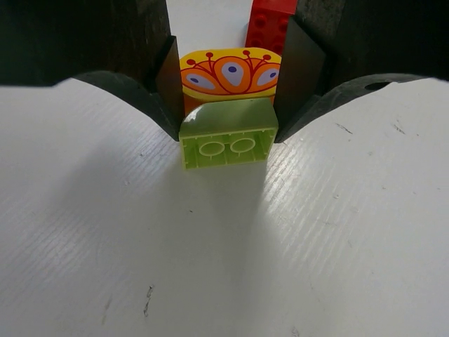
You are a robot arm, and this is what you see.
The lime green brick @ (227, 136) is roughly four centimetres across.
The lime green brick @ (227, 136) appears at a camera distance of thirteen centimetres.
